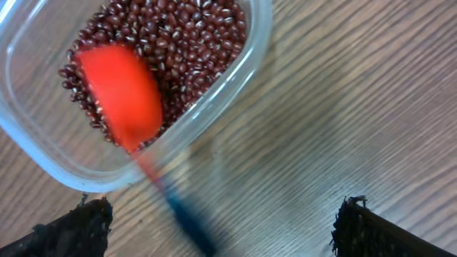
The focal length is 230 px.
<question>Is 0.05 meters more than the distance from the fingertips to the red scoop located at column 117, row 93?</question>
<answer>no</answer>
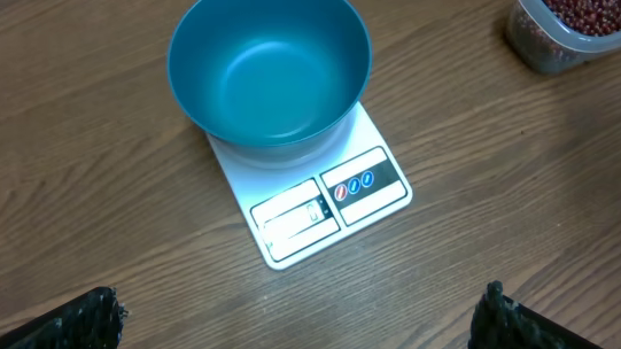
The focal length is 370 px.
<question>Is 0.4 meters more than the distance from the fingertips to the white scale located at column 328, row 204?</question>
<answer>yes</answer>
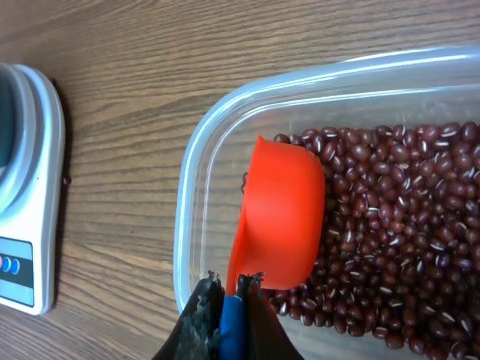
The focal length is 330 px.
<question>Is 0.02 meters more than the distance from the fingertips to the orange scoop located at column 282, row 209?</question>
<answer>no</answer>
